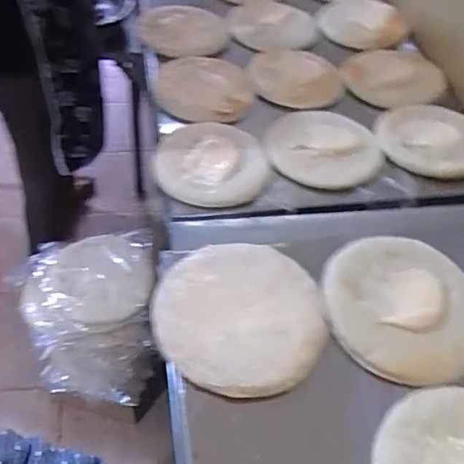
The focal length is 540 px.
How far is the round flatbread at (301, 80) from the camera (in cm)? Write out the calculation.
Opposite edges: (250, 79), (341, 79)
Physical size ≈ 19.3 cm
Size in the image = 341 - 250 = 91 px
Distance = focal length × physical size / size in the image = 540 × 19.3 / 91 = 114.5 cm
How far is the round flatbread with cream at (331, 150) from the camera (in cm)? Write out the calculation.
Opposite edges: (265, 150), (381, 150)
Physical size ≈ 21.3 cm
Size in the image = 381 - 265 = 116 px
Distance = focal length × physical size / size in the image = 540 × 21.3 / 116 = 99.2 cm
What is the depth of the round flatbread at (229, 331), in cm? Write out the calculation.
Opposite edges: (151, 323), (326, 323)
Physical size ≈ 21.0 cm
Size in the image = 326 - 151 = 175 px
Distance = focal length × physical size / size in the image = 540 × 21.0 / 175 = 64.8 cm
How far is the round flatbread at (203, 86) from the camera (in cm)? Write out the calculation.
Opposite edges: (153, 89), (254, 91)
Physical size ≈ 20.3 cm
Size in the image = √((254 - 153)² + (91 - 89)²) = 101 px
Distance = focal length × physical size / size in the image = 540 × 20.3 / 101 = 108.5 cm
